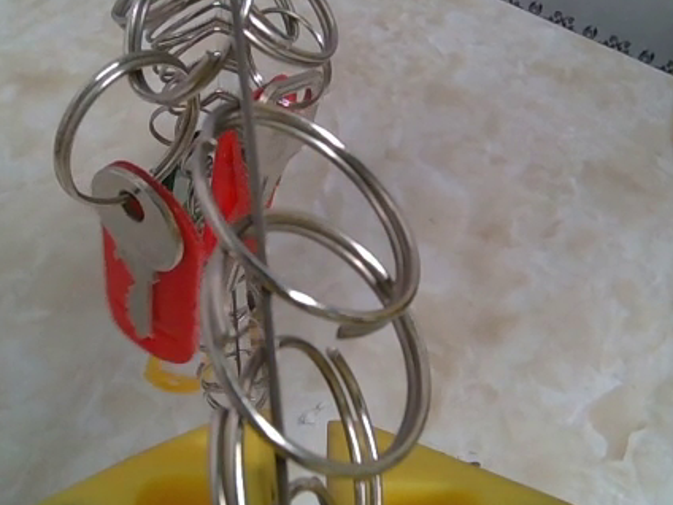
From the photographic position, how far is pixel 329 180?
0.401 meters

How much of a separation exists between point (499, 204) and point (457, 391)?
0.142 m

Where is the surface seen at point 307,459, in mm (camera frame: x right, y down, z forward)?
(-3, 23, 72)

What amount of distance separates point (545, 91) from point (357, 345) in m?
0.288

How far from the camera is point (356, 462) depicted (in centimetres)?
7.3

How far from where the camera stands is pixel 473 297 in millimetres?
372

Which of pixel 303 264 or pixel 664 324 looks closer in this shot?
pixel 303 264

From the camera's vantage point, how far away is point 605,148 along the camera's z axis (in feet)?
1.561

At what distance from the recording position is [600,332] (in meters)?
0.376

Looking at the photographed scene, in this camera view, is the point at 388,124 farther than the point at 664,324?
Yes

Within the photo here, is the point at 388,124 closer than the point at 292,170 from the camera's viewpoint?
No

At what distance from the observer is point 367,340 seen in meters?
0.341

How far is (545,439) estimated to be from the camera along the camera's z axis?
0.330 metres

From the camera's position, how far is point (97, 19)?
1.473 ft

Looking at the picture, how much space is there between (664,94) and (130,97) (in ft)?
1.425

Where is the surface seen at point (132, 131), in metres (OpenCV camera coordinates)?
(-0.132, -0.078, 0.393)

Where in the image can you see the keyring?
(267, 231)

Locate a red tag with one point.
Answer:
(176,297)

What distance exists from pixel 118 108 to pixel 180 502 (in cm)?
37.4
